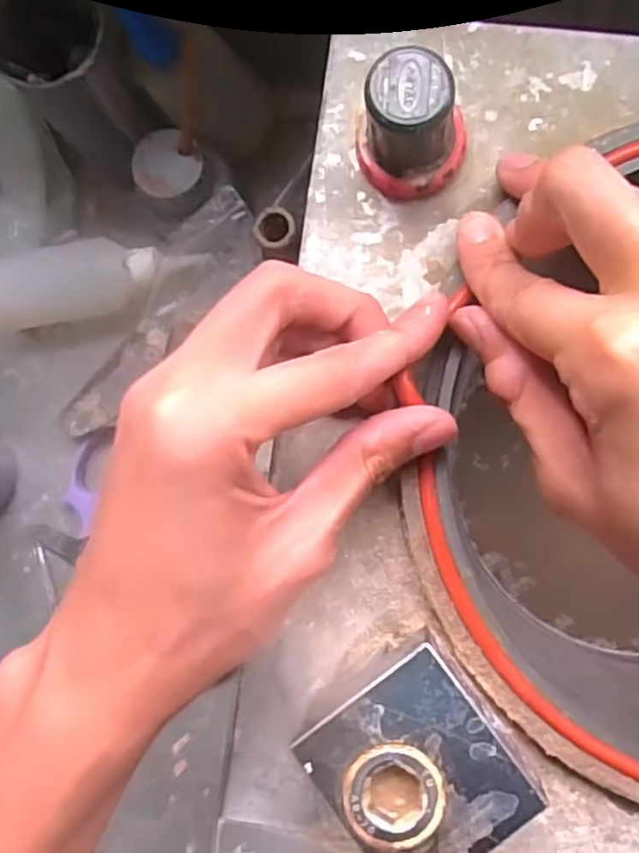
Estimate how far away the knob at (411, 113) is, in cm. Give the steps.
Endpoints: (410, 44), (410, 200)
True span ≈ 5.0 cm
Span in pixels = 200 - 44 = 156 px
Focal length ≈ 680 px
Distance from the camera = focal length * true span / span in pixels = 680 * 5.0 / 156 = 21.8 cm
